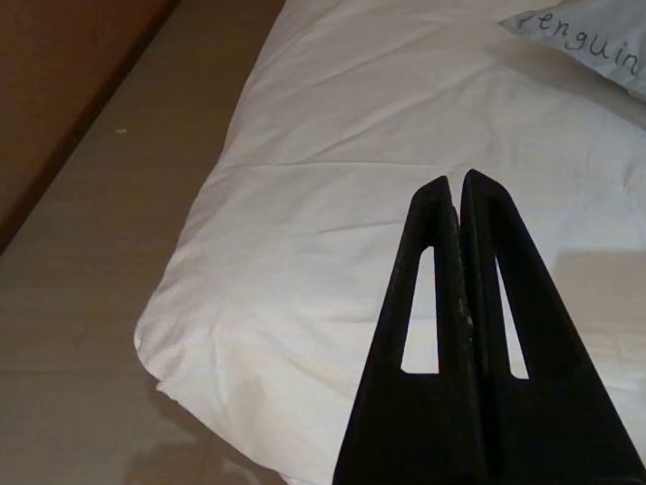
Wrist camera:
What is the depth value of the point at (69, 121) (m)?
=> 1.657 m
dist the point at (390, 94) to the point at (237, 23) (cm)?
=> 152.5 cm
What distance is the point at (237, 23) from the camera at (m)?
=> 1.972 m
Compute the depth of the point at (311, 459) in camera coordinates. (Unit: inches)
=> 19.3 in
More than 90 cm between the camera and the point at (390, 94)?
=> no
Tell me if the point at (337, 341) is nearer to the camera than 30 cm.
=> no
